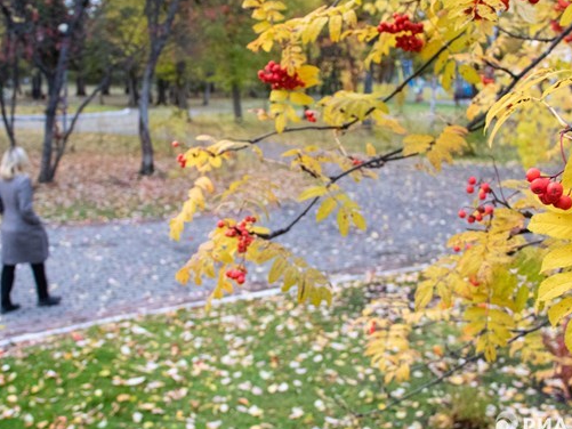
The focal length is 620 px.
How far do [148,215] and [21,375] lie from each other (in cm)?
645

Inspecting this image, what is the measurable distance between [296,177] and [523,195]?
12.8 metres

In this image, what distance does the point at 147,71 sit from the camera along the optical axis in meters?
14.2

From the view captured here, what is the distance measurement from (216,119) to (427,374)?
2457 centimetres

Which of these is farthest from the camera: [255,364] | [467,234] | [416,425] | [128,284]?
[128,284]

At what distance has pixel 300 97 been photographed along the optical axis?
8.95 feet

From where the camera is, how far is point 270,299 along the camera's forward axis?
725 cm

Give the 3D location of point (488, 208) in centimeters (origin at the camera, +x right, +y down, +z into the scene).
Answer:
(86, -3, 270)

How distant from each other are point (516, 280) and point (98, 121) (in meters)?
29.4

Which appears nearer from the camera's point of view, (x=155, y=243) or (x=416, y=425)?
(x=416, y=425)

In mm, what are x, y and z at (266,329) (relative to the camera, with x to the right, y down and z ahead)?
(-205, 1193, 6411)

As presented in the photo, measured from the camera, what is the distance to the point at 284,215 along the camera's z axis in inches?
462

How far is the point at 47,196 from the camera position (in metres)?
12.1

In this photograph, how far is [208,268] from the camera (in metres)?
2.70

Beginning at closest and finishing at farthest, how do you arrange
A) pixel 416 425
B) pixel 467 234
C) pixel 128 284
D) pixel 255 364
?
1. pixel 467 234
2. pixel 416 425
3. pixel 255 364
4. pixel 128 284

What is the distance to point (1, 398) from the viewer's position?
4.77 meters

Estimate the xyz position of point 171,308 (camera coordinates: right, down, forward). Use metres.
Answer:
(-1.29, 1.06, 6.87)

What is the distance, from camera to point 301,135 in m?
24.6

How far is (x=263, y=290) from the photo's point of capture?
24.9 feet

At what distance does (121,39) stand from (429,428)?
52.8 feet

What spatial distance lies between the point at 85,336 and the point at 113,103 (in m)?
41.6

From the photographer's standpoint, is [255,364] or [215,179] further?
[215,179]

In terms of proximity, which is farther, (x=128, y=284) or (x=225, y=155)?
(x=128, y=284)
